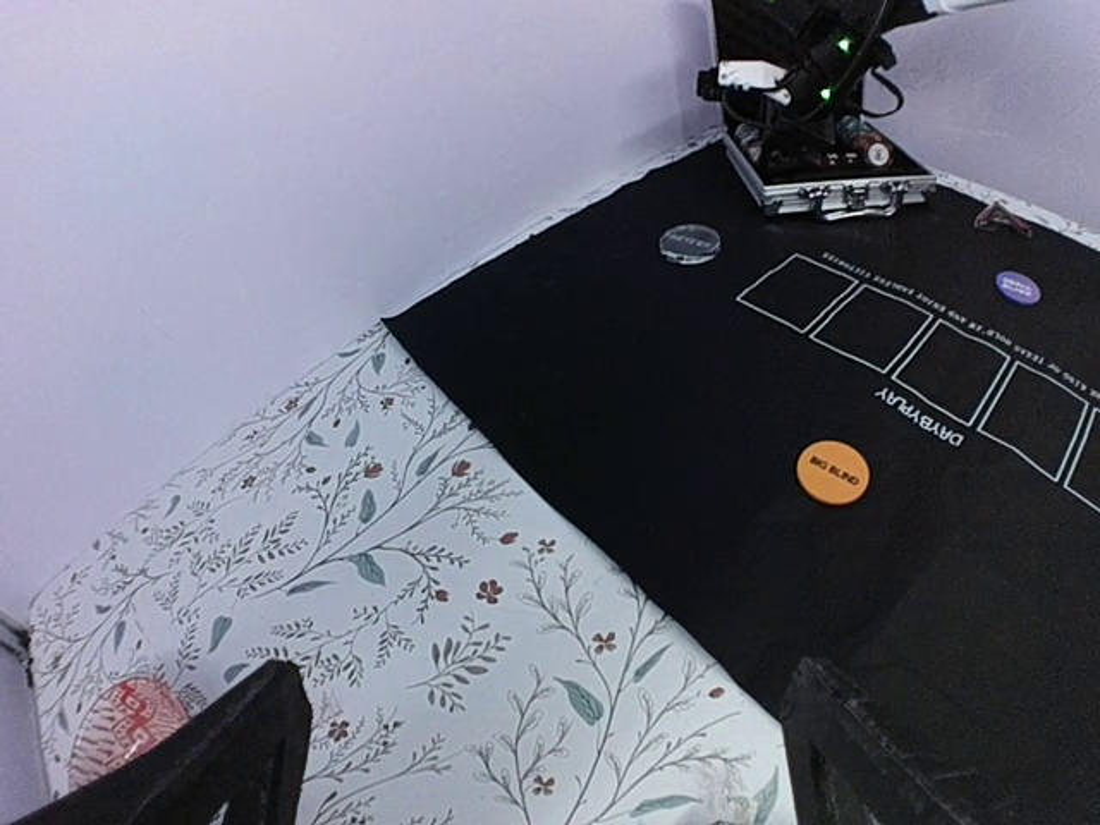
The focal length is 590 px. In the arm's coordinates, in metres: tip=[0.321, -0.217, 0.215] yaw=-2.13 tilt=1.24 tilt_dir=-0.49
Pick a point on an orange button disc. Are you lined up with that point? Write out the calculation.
Orange button disc: at (834, 473)
Going straight down, the gripper lands at: (630, 810)
Error right in the image ≈ 0.146 m
Error up in the image ≈ 0.183 m
Image right, in the arm's axes = (cos(yaw), sin(yaw)) = (cos(-2.13), sin(-2.13)) = (-0.531, -0.848)
Image up, in the arm's axes = (-sin(yaw), cos(yaw)) = (0.848, -0.531)
Move = error right · image right + error up · image up = 0.146 · (-0.531, -0.848) + 0.183 · (0.848, -0.531) = (0.078, -0.221) m
New position = tip + move = (0.321, -0.217) + (0.078, -0.221) = (0.399, -0.438) m
Length of the move = √(0.078² + (-0.221)²) = 0.234 m
Lined up (within 0.02 m)? 0.234 ≥ 0.02, so no
